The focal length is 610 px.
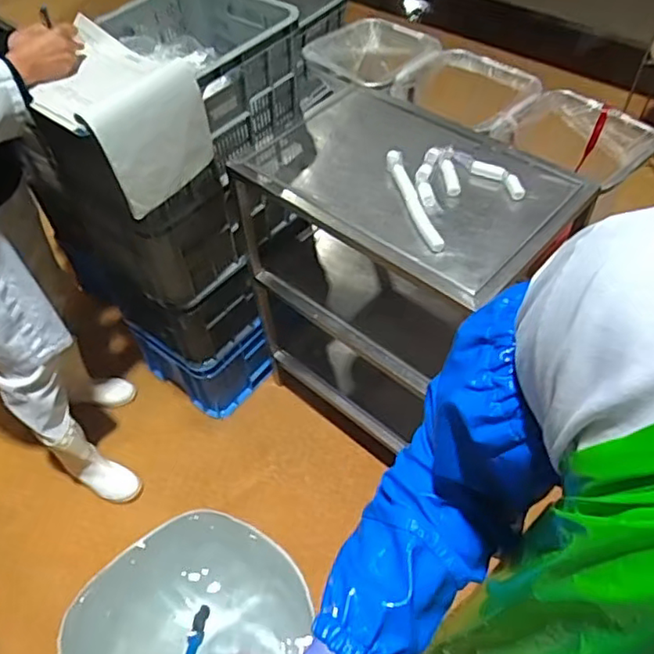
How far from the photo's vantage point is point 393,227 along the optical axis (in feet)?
3.642

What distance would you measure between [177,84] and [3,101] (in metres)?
0.290

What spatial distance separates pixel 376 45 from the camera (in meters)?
1.821

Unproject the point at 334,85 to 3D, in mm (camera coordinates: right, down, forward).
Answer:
(21, -674, 1695)

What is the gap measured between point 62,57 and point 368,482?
122.9 centimetres

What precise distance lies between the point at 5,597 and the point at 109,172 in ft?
3.522

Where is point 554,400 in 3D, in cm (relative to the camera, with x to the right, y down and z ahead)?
(10.4, 3.3, 27.6)

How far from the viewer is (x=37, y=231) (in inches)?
57.39

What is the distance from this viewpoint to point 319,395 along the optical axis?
67.39 inches

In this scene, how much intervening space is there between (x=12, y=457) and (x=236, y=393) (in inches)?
25.53

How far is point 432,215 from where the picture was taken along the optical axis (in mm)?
1105

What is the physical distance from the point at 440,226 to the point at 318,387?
0.737 metres

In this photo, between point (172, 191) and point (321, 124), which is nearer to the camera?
point (172, 191)

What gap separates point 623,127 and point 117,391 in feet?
5.019

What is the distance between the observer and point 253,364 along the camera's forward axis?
5.799ft

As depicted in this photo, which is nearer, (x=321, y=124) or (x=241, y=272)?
(x=321, y=124)

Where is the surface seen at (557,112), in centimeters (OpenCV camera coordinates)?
(56.8, -52.9, 149.6)

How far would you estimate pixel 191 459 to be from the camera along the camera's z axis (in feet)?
5.583

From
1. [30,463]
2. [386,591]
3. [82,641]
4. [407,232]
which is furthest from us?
[30,463]

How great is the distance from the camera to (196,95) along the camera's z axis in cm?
112.0

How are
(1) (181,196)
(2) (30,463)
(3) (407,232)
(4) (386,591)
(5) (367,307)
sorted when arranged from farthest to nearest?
(2) (30,463)
(5) (367,307)
(1) (181,196)
(3) (407,232)
(4) (386,591)

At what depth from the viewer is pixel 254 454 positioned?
1700 mm

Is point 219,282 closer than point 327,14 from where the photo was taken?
Yes
